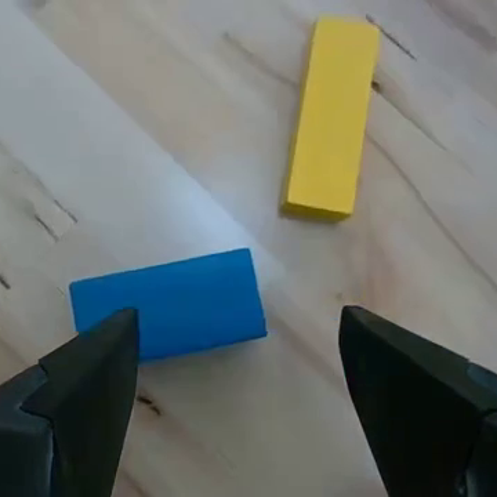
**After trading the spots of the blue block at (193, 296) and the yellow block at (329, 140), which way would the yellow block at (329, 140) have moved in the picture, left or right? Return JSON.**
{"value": "left"}

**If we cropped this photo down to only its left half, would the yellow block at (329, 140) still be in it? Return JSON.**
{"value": "no"}

